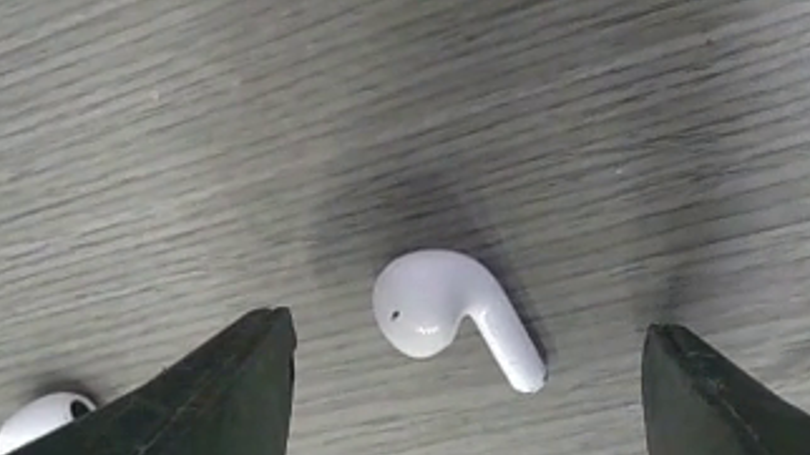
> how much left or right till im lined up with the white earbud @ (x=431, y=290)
Left: 5 millimeters.
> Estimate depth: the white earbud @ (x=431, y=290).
144 millimeters.
